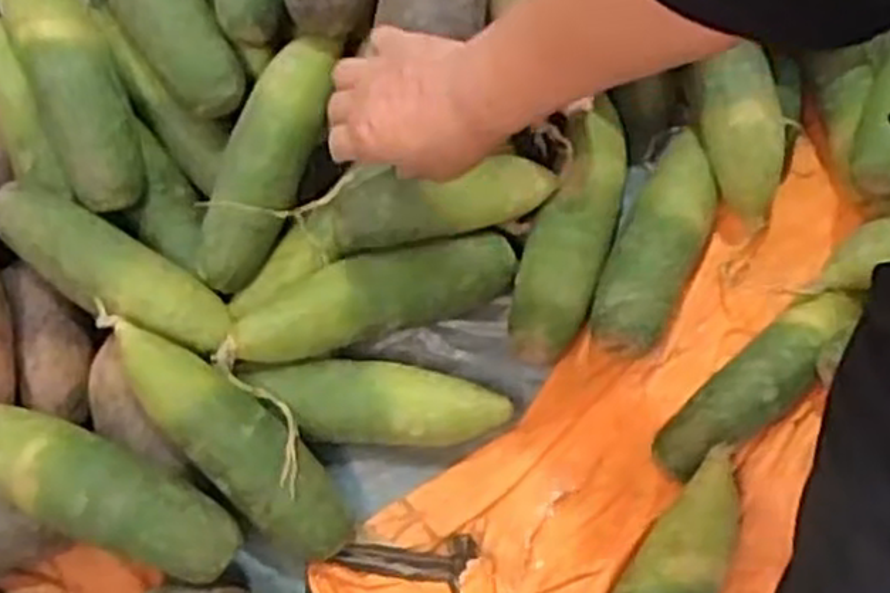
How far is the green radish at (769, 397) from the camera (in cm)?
70.1
